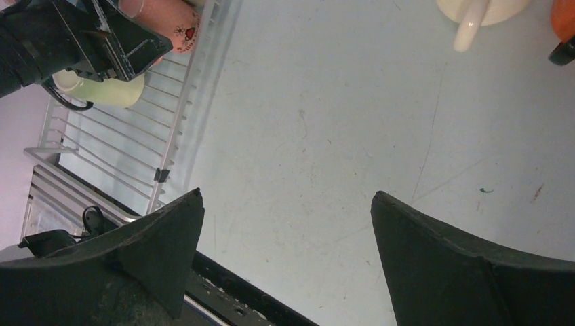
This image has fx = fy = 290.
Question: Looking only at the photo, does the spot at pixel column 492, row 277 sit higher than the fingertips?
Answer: no

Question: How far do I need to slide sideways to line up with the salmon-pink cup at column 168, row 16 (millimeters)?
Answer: 151 millimeters left

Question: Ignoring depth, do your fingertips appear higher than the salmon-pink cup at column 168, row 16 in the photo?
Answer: no

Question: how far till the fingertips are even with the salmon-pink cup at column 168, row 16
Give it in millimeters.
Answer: around 292 millimeters

